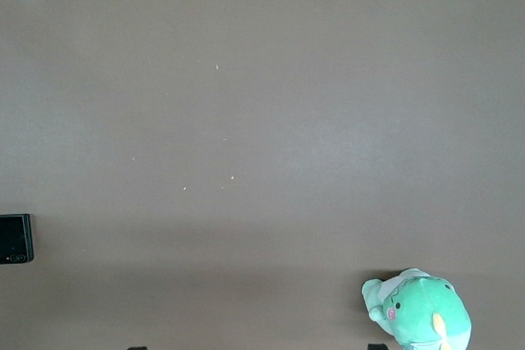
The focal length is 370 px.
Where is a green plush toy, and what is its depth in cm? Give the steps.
Pixel: (416, 306)
Endpoints: (396, 339), (449, 283)
Apparent span = sqrt((449 - 396)^2 + (339 - 283)^2) = 77 px
True span: about 9.8 cm
Distance from the camera = focal length * true span / apparent span = 370 * 9.8 / 77 = 47.1 cm
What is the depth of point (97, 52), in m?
0.596
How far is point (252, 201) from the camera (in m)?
0.615
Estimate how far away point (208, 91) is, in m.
0.598
